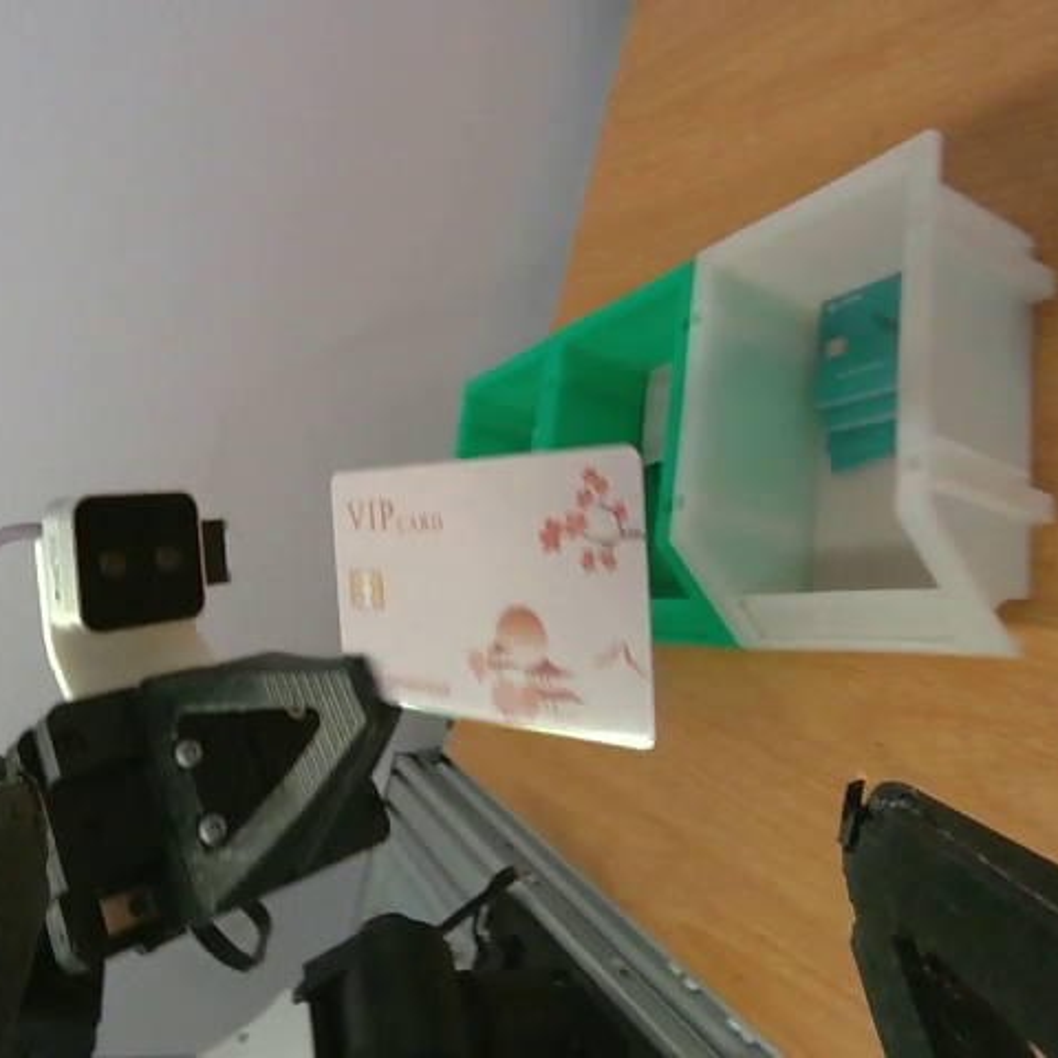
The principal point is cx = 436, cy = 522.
Compute the position of the teal credit card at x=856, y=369 relative to the camera in millimetres. Axis convention: x right, y up, z backward. -> (189, 69, -387)
